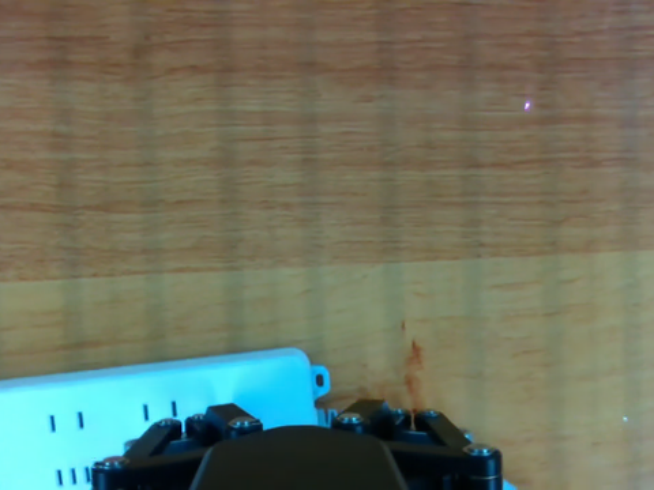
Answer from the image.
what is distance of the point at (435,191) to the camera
Estimated at 12.2 inches.
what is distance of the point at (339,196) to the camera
Estimated at 12.1 inches.
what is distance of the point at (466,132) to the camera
Estimated at 12.2 inches.
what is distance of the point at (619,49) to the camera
Estimated at 12.4 inches.
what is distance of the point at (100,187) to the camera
Estimated at 11.8 inches.
